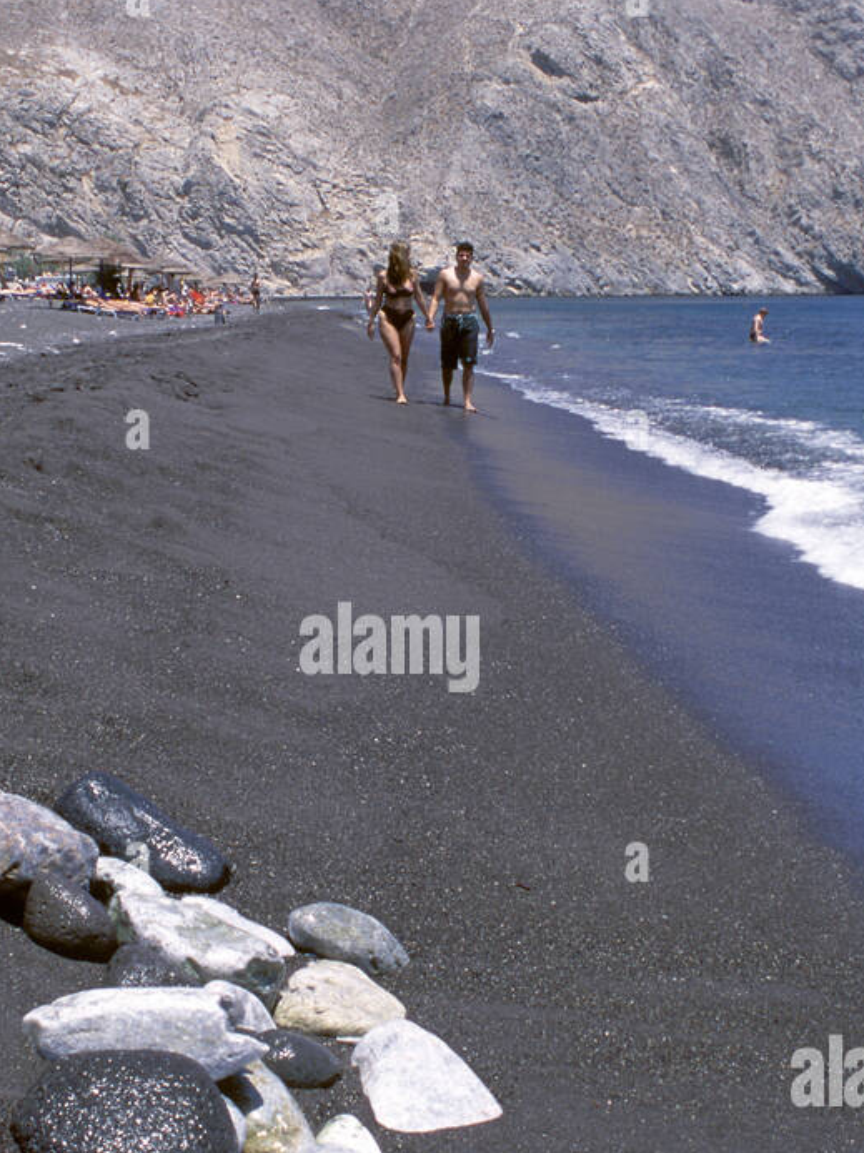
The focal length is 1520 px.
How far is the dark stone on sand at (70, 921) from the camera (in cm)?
376.0
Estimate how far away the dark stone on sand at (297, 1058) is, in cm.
345.9
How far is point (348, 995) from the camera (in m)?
3.701
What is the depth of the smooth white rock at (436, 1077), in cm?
346.5
